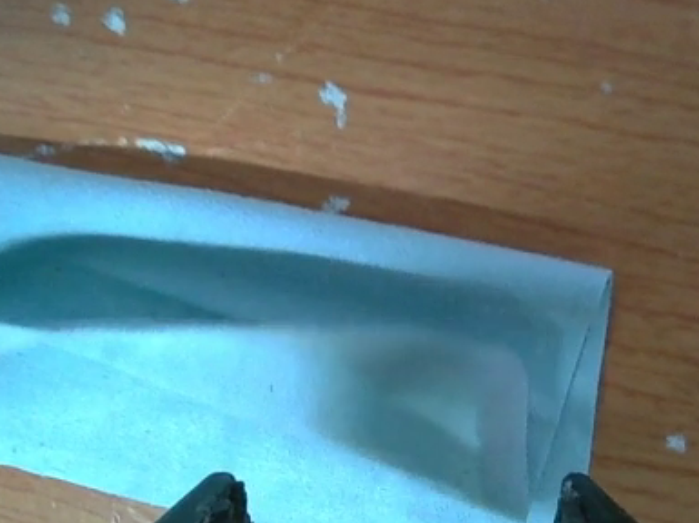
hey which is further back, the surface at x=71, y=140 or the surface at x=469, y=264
the surface at x=71, y=140
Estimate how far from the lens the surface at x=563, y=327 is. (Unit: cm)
10.5 cm
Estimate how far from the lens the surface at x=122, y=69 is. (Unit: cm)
13.1 cm
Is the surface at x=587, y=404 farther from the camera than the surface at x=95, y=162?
no
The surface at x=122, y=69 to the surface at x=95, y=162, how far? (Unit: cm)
1.8 cm
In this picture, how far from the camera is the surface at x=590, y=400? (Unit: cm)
10.5 cm
